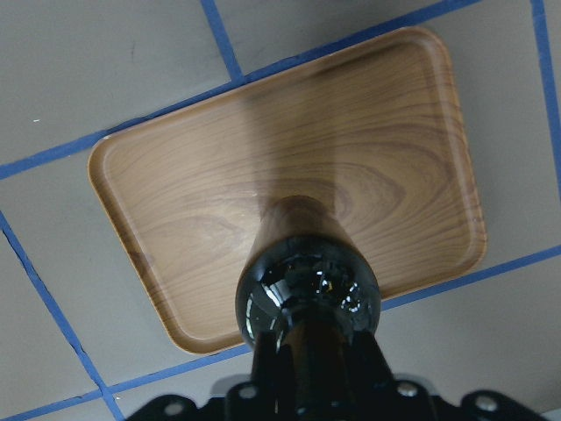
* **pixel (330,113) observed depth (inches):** 13
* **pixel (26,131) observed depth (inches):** 13
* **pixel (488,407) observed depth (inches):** 4
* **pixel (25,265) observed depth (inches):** 15
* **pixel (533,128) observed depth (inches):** 14
